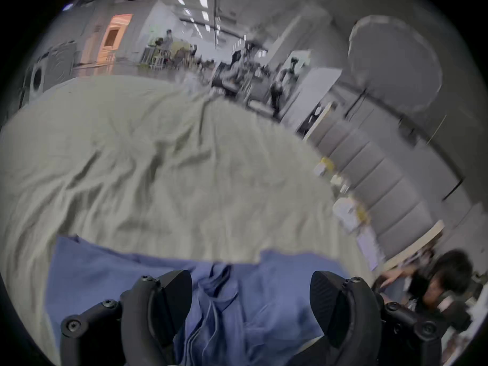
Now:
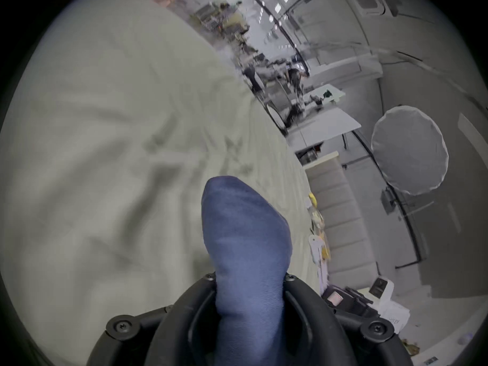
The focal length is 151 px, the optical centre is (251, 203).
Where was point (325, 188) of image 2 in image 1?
[334, 143]
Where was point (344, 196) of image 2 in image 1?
[355, 143]
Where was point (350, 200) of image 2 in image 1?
[364, 145]
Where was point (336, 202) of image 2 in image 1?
[350, 153]
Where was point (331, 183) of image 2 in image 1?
[338, 135]
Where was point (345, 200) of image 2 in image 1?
[358, 146]
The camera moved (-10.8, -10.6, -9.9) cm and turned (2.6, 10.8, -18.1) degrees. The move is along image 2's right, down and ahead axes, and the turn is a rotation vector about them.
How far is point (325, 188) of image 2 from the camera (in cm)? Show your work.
Same point in image 1: (334, 143)
Lens distortion: too large to triangulate
Depth ≈ 129.3 cm
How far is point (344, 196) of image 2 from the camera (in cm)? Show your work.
Same point in image 1: (355, 143)
Lens distortion: too large to triangulate
Depth ≈ 114.1 cm
